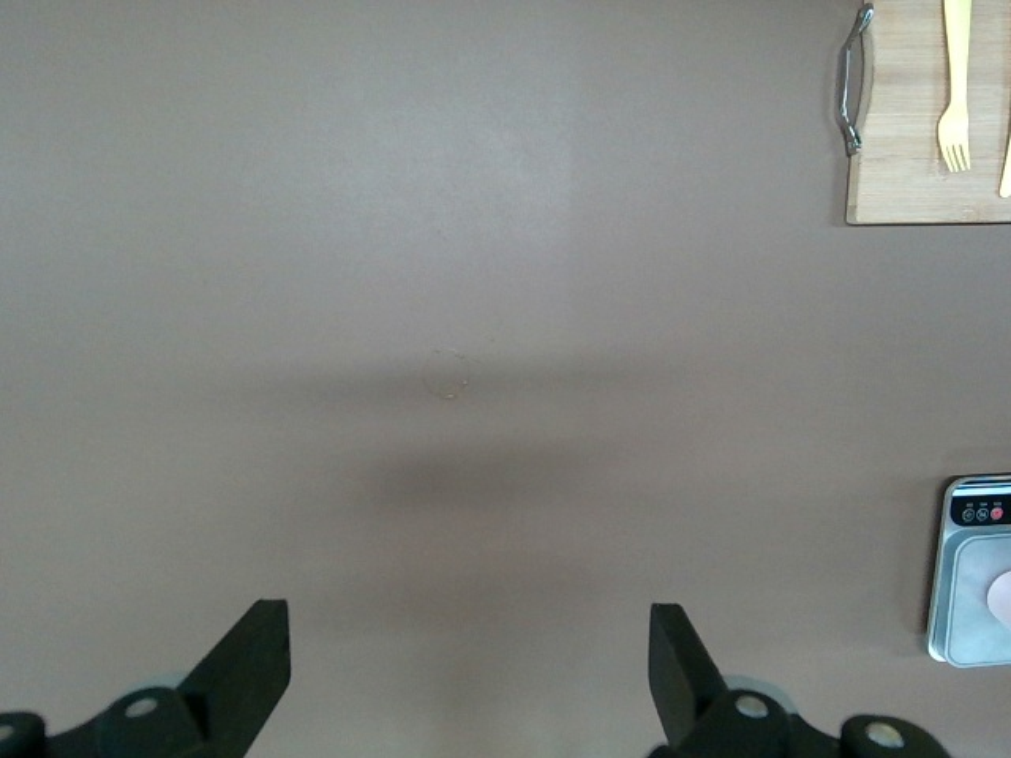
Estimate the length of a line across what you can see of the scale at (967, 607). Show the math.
Real span: about 19.8 cm
Opposite edges: (968, 477), (968, 667)
Apparent span = 667 - 477 = 190 px
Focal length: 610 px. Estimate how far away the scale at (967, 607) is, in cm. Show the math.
Depth = focal length * real span / apparent span = 610 * 19.8 / 190 = 63.6 cm
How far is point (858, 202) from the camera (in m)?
0.540
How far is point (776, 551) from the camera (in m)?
0.614
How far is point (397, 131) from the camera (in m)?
0.507
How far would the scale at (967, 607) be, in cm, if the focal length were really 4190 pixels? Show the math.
Depth = focal length * real span / apparent span = 4190 * 19.8 / 190 = 436.6 cm
